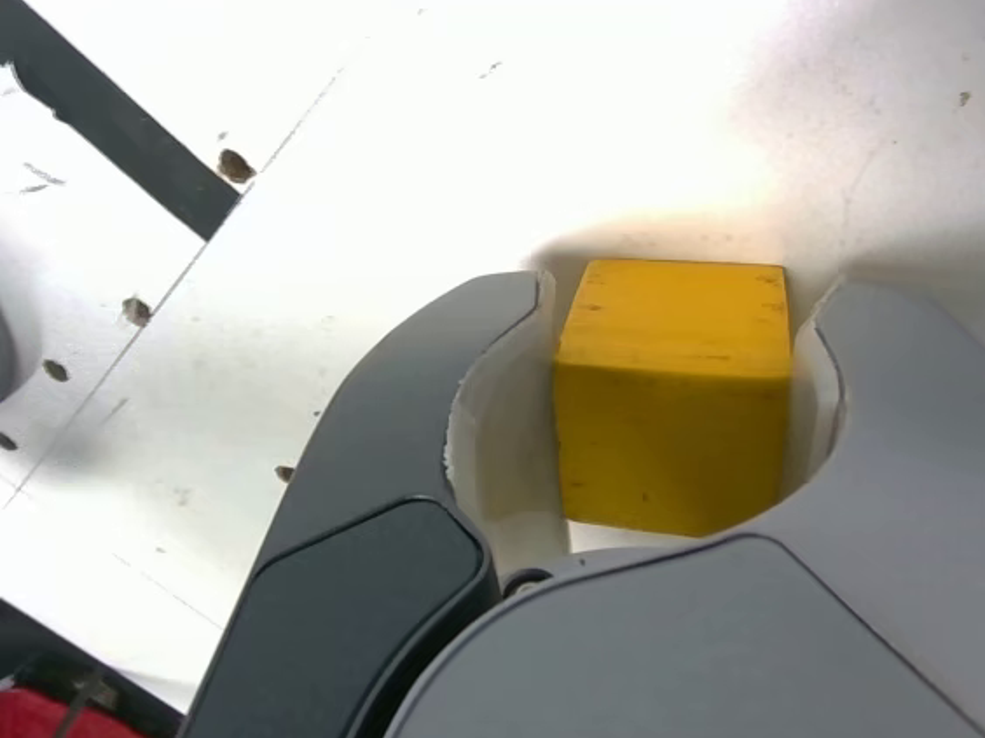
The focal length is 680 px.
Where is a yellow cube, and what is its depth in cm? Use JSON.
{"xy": [673, 398], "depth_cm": 11.3}
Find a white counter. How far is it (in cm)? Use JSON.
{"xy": [577, 84], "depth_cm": 12.8}
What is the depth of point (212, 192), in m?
0.162
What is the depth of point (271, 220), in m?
0.163
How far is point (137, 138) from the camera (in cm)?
15.8
